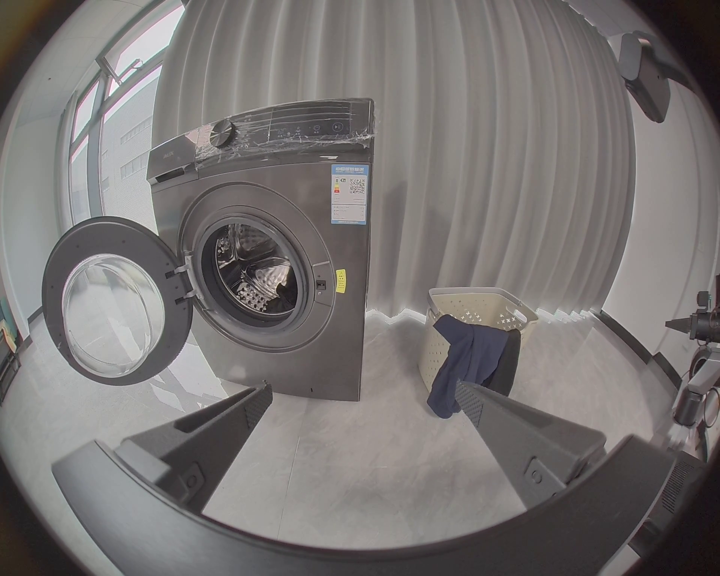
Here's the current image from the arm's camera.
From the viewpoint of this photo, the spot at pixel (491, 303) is 73.8 centimeters away.
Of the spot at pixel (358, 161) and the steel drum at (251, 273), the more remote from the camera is the steel drum at (251, 273).
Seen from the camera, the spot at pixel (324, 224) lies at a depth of 36.5 centimeters.
